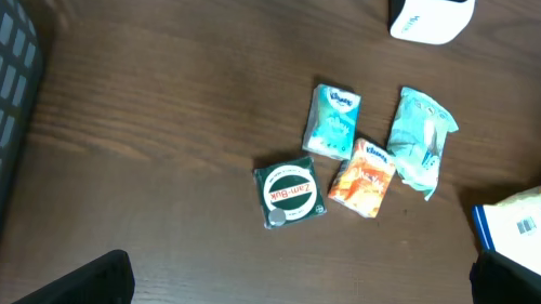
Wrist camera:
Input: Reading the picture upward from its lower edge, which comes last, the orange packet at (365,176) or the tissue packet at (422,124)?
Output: the tissue packet
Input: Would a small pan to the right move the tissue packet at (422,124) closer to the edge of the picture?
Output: no
